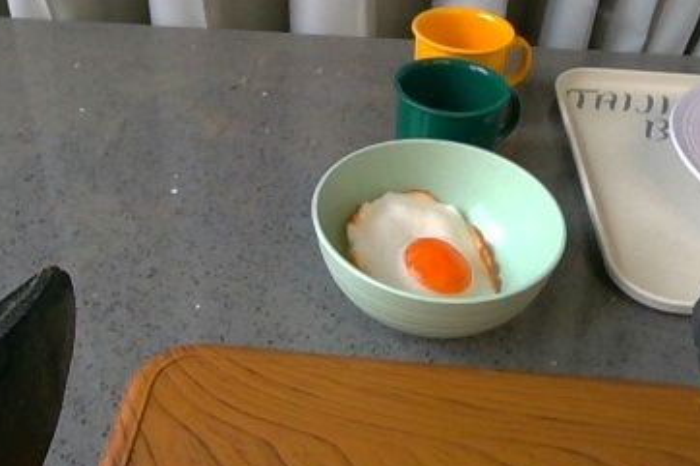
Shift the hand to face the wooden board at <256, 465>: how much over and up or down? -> Move 30 mm to the left and 209 mm down to align with the wooden board at <256, 465>.
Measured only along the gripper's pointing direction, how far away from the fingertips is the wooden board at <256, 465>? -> Something like 130 mm.
